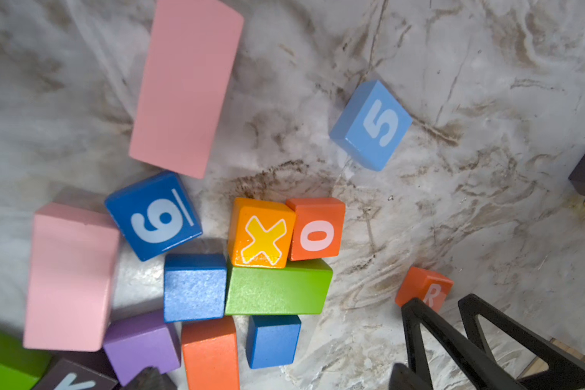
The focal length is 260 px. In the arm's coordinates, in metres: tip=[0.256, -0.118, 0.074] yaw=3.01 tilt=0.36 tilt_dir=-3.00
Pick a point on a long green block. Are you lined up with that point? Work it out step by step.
Long green block: pixel (291, 291)
Where the gripper would land: (244, 301)
Offset right in the image ≈ 0.026 m
Offset up in the image ≈ 0.000 m
Image right, in the arm's axes = (cos(yaw), sin(yaw)) = (cos(3.01), sin(3.01)) = (-0.991, 0.131)
Image up, in the arm's axes = (-sin(yaw), cos(yaw)) = (-0.131, -0.991)
Move = offset right · image right + offset up · image up = 0.026 · (-0.991, 0.131) + 0.000 · (-0.131, -0.991) = (-0.026, 0.003) m
Goal = tip + move = (0.256, -0.118) + (-0.026, 0.003) = (0.230, -0.115) m
Distance to move = √((-0.026)² + 0.003²) = 0.026 m
Lined up (within 0.02 m)? 0.026 ≥ 0.02, so no
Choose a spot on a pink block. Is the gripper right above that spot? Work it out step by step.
Pink block: pixel (196, 28)
Where the gripper would land: (244, 301)
Offset right in the image ≈ -0.012 m
Offset up in the image ≈ 0.111 m
Image right, in the arm's axes = (cos(yaw), sin(yaw)) = (cos(3.01), sin(3.01)) = (-0.991, 0.131)
Image up, in the arm's axes = (-sin(yaw), cos(yaw)) = (-0.131, -0.991)
Move = offset right · image right + offset up · image up = -0.012 · (-0.991, 0.131) + 0.111 · (-0.131, -0.991) = (-0.003, -0.112) m
Goal = tip + move = (0.256, -0.118) + (-0.003, -0.112) = (0.253, -0.230) m
Distance to move = √((-0.003)² + (-0.112)²) = 0.112 m
Lined up (within 0.02 m)? 0.112 ≥ 0.02, so no
